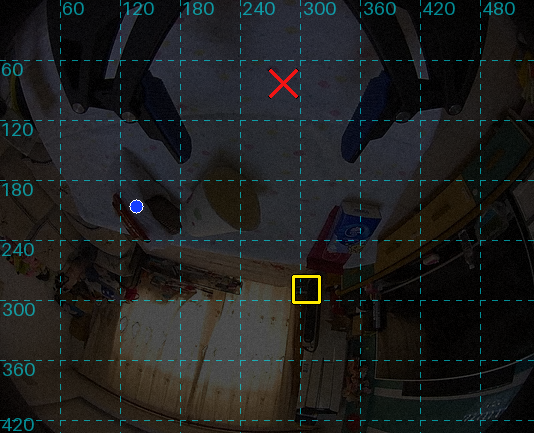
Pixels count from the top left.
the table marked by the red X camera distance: 5.4 inches
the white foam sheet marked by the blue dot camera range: 8.8 inches
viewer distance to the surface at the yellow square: 96.9 inches
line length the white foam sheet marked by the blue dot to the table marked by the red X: 8.7 inches
